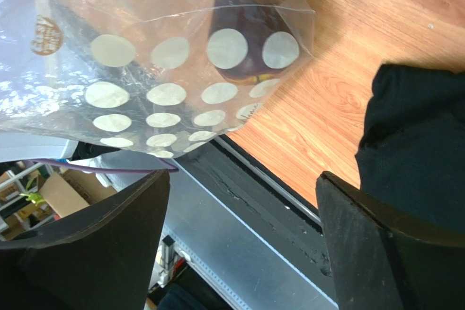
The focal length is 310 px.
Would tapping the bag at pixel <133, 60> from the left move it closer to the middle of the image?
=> Yes
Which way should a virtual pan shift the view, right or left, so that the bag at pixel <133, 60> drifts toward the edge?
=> Right
